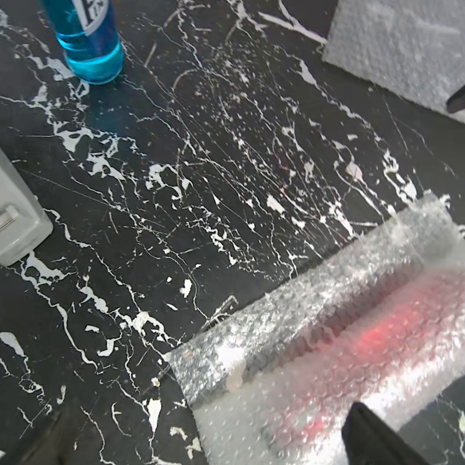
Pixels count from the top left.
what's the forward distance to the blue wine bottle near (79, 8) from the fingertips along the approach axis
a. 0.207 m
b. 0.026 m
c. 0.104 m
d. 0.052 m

a. 0.207 m

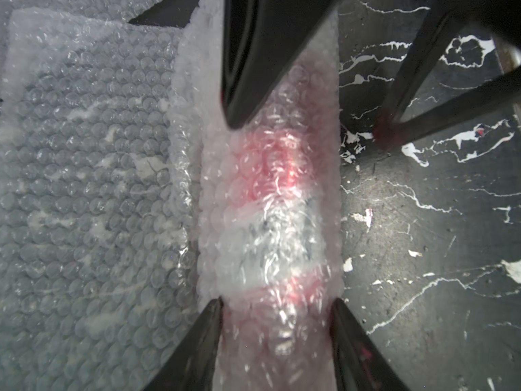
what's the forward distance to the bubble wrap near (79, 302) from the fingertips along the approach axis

0.031 m

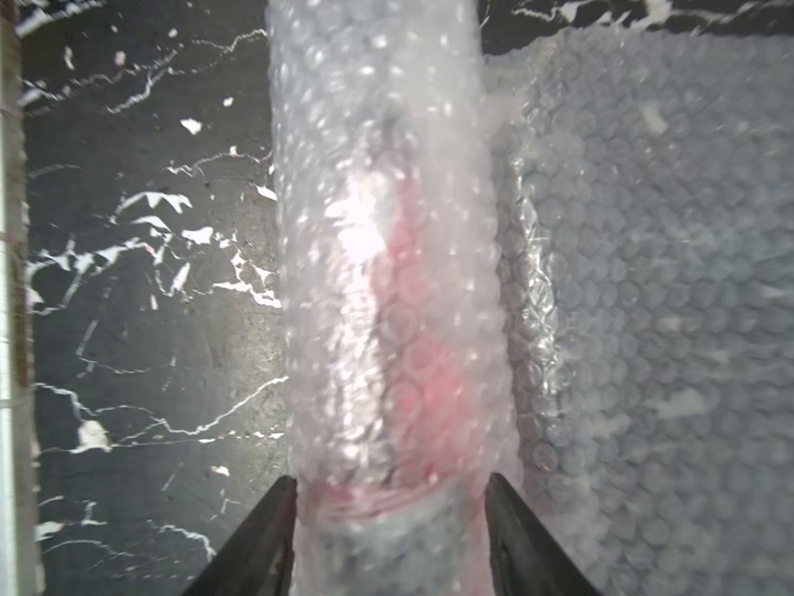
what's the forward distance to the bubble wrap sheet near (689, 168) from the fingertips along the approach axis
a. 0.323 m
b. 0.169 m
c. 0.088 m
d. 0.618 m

c. 0.088 m

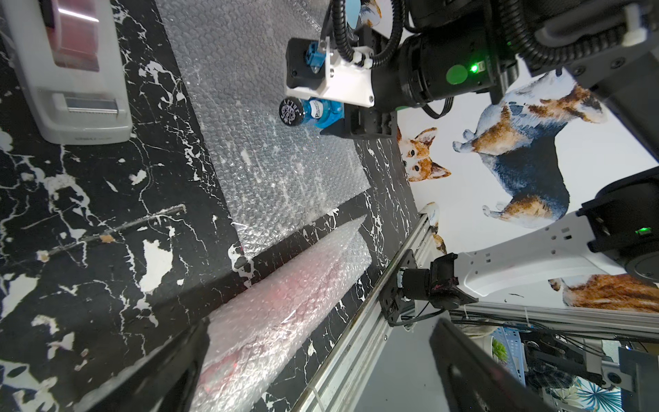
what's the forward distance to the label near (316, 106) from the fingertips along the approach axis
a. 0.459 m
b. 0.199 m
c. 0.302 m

b. 0.199 m

